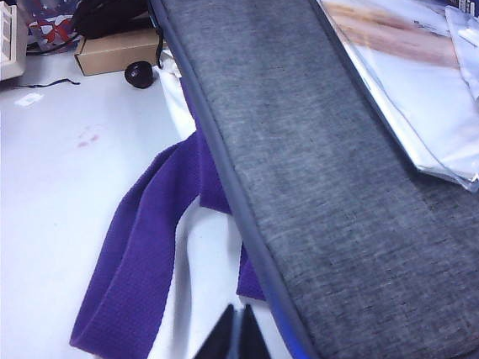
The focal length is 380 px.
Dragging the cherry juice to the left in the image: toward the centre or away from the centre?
away from the centre
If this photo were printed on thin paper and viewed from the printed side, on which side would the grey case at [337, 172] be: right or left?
right
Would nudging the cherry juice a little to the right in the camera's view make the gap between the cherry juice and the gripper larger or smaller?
smaller
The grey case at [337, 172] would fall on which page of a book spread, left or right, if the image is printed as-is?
right
